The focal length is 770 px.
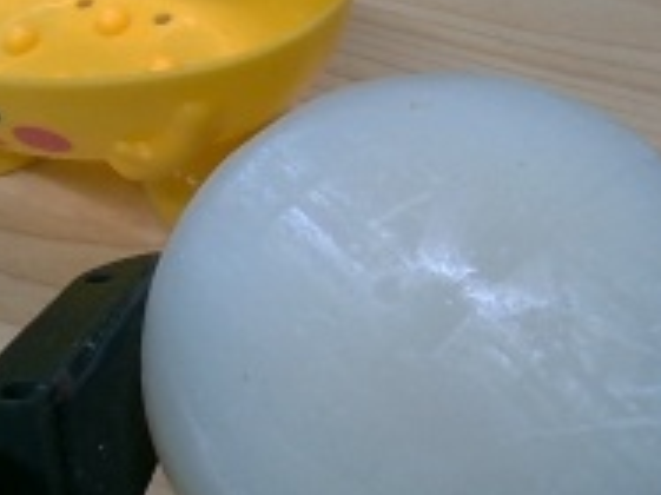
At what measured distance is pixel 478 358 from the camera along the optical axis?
0.07 meters

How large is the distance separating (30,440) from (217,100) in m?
0.08

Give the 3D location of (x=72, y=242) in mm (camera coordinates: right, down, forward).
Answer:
(-58, -1, 177)

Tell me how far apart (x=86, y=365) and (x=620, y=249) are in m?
0.05

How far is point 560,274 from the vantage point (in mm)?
72

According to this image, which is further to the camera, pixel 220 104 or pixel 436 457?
pixel 220 104

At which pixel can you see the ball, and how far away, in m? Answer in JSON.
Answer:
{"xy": [450, 365], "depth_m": 0.070}

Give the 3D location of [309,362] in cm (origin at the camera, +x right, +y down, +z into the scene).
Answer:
(-0.2, 1.1, 7.2)

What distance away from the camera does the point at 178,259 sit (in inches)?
3.16

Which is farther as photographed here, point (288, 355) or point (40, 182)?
point (40, 182)

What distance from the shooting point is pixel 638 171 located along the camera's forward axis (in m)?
0.08

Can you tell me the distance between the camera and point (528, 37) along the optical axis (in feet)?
0.65

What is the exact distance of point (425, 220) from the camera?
0.07 meters

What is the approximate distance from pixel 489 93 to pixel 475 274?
0.02 metres

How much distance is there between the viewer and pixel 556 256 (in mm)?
73

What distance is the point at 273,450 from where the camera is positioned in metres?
0.07

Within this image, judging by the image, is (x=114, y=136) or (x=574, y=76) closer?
(x=114, y=136)

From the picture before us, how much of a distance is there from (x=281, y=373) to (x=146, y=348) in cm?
1.6
